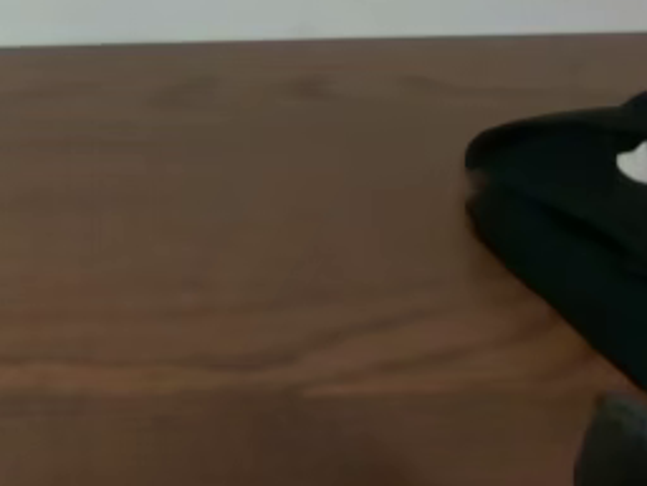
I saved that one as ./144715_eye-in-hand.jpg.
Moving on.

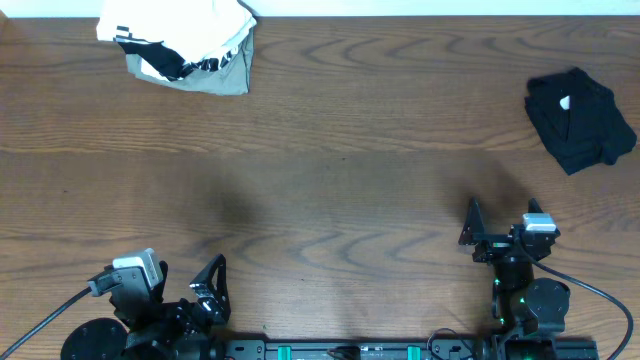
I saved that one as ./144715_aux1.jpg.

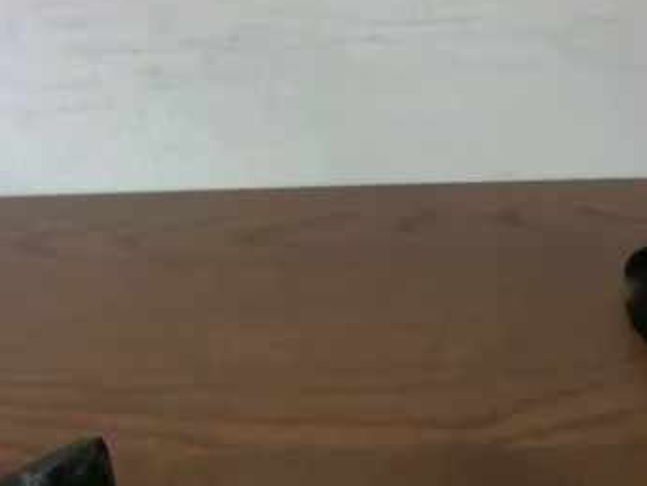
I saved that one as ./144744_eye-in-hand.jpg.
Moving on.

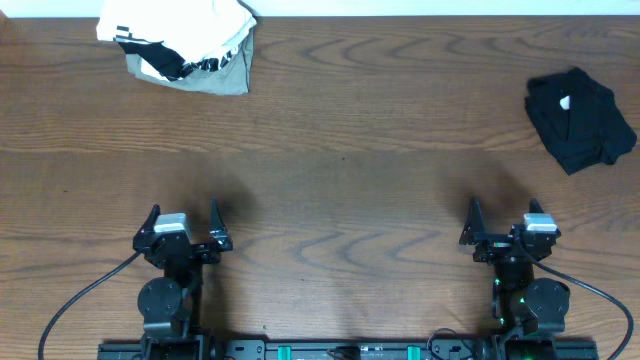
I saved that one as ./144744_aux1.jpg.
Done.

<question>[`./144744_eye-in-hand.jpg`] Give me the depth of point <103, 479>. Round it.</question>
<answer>Approximately 10cm</answer>
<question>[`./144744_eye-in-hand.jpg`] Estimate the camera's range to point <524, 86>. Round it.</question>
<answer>Approximately 54cm</answer>
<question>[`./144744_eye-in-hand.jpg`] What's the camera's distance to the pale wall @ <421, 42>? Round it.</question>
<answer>Approximately 54cm</answer>
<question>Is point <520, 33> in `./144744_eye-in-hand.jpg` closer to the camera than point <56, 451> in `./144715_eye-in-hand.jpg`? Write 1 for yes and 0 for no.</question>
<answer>0</answer>
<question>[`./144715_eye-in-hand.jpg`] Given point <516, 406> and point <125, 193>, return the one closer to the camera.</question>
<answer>Point <516, 406></answer>
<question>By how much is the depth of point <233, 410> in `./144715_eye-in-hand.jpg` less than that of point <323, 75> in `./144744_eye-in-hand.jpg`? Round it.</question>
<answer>25cm</answer>
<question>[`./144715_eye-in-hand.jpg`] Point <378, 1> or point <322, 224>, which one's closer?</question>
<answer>Point <322, 224></answer>
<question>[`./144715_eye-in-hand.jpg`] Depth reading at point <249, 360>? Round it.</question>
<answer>Approximately 34cm</answer>
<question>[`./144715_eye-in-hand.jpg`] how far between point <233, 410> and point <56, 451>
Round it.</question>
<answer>Approximately 7cm</answer>
